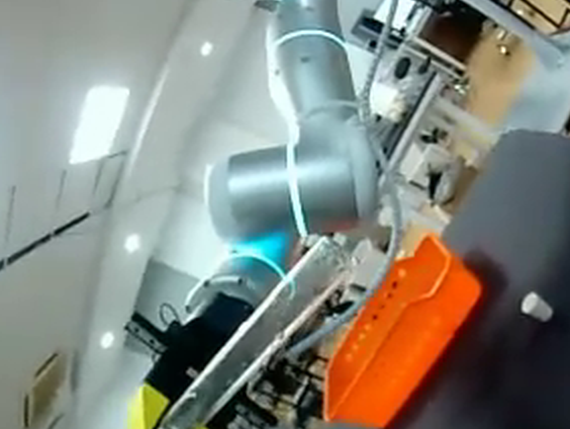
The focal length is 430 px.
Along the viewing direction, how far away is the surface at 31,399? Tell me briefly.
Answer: Maybe 3.31 meters.
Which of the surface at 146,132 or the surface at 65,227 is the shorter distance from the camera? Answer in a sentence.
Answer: The surface at 65,227 is nearer.
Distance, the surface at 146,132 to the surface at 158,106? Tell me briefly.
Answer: roughly 0.27 meters
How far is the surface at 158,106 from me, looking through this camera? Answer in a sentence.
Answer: I'd say 3.85 meters.
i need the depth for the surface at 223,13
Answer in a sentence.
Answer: I'd estimate 4.23 meters.
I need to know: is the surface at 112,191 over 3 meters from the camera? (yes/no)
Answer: Yes.
